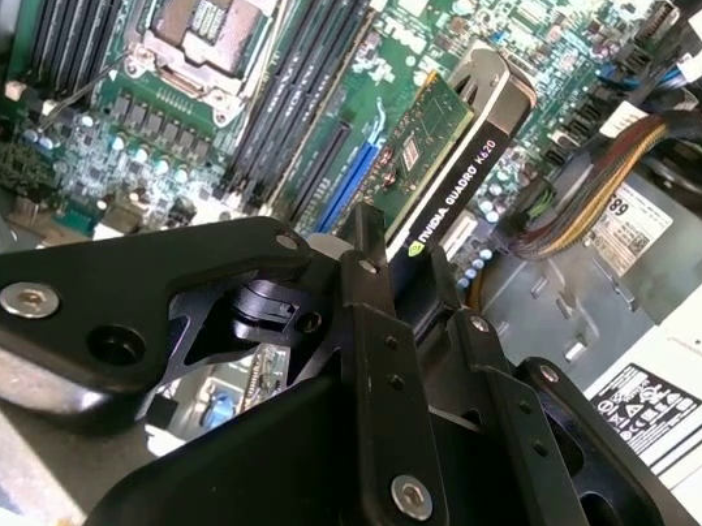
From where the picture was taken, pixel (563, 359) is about 10 in away.
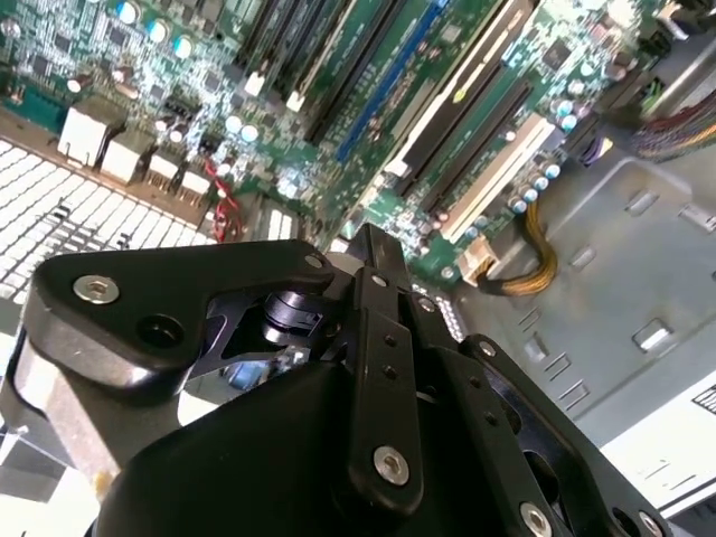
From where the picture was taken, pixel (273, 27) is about 8 in away.
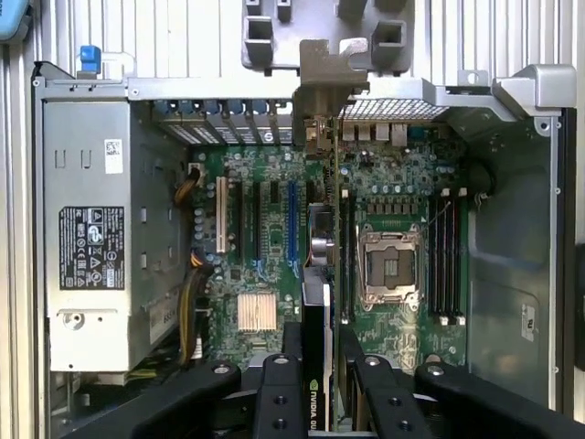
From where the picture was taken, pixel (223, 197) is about 16 in away.
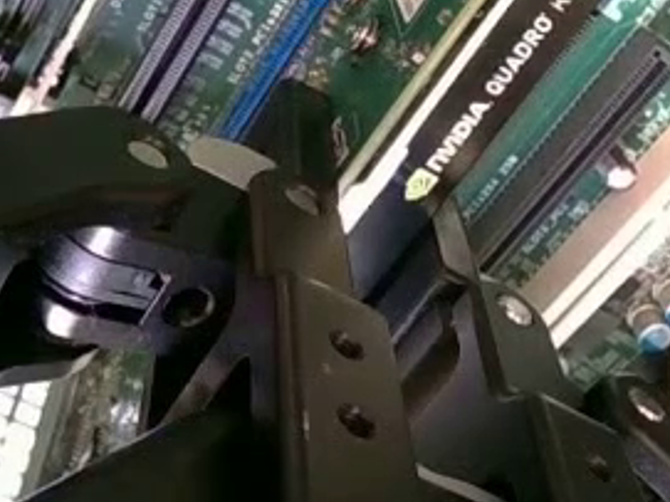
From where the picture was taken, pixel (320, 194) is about 5 in away.
